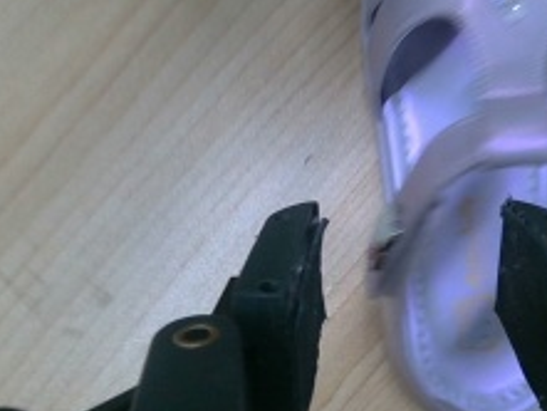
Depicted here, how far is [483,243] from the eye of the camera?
0.534 ft

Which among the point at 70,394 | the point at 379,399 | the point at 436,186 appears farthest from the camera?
the point at 70,394

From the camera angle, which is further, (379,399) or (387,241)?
(379,399)

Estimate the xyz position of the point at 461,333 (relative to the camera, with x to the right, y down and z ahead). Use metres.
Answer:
(0.059, 0.040, 0.162)

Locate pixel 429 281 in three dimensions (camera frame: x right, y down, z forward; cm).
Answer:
(4.9, 2.4, 16.2)

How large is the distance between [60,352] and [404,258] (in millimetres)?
138

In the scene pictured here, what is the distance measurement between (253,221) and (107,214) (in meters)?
0.053

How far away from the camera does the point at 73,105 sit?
207 millimetres

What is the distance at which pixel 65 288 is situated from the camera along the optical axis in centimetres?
20.4

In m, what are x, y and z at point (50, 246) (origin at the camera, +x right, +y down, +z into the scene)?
(-0.078, 0.015, 0.206)

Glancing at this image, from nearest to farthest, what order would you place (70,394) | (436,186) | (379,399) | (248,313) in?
(248,313), (436,186), (379,399), (70,394)

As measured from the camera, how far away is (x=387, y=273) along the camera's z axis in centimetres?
12.8

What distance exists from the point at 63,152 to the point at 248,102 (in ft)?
0.229

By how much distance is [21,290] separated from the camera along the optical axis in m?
0.207

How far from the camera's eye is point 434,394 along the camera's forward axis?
0.520 feet

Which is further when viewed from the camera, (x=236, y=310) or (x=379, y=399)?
(x=379, y=399)

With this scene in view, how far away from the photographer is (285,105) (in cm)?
19.1

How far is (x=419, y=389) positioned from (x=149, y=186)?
11.6 centimetres

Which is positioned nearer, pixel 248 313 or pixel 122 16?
pixel 248 313

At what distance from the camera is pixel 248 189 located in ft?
0.631

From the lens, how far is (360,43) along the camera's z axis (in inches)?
7.37

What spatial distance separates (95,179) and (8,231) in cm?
3.7

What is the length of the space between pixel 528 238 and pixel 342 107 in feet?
0.362
